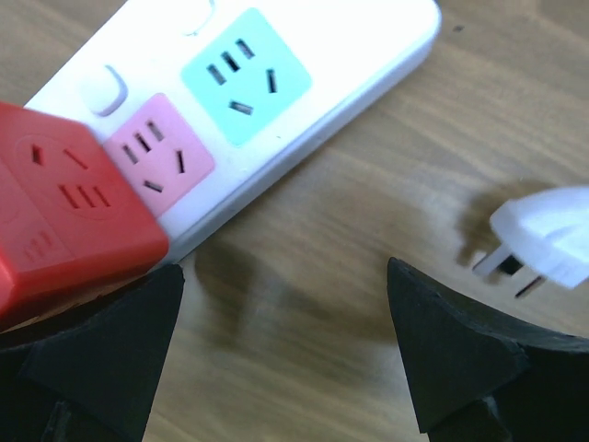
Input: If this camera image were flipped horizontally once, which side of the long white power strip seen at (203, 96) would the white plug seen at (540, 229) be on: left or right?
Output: left
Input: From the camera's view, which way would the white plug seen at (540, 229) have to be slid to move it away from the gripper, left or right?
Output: right
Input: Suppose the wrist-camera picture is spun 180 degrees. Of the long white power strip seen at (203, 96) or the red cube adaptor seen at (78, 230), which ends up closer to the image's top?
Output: the red cube adaptor
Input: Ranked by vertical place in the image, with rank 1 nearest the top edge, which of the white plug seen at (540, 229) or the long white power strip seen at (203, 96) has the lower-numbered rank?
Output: the long white power strip
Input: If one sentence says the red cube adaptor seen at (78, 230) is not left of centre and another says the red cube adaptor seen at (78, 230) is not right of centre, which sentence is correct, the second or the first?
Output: the second
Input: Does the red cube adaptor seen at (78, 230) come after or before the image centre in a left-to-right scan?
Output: before
